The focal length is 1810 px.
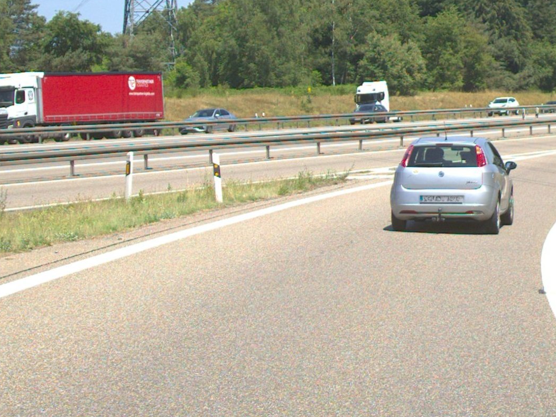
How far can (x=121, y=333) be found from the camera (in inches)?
565

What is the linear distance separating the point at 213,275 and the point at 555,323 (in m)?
5.25

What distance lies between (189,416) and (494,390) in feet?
7.56

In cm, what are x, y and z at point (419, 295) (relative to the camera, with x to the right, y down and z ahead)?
(143, 88, 1836)

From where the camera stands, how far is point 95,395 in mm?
10966

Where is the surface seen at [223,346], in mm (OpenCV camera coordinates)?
(-407, 1034, 13695)

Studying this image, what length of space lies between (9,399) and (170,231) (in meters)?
16.8

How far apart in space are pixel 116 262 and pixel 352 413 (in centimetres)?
1126

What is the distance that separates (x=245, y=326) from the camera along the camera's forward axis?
15.1 meters

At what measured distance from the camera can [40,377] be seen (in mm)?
11757

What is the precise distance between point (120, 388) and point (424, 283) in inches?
352

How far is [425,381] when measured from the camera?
11926 millimetres

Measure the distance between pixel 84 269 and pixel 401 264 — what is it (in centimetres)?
421

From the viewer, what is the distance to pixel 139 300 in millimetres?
17218

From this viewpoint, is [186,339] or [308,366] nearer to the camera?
[308,366]

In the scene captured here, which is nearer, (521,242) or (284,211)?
(521,242)

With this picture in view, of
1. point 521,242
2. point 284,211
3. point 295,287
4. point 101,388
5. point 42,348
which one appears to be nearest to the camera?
point 101,388

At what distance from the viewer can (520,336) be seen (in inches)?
585

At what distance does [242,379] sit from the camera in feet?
38.8

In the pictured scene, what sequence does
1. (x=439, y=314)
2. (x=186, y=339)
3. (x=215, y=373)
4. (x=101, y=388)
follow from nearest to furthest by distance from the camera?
1. (x=101, y=388)
2. (x=215, y=373)
3. (x=186, y=339)
4. (x=439, y=314)

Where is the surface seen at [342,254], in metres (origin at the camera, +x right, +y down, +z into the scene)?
(0.84, 0.60, 23.61)

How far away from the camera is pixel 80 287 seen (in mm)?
18394
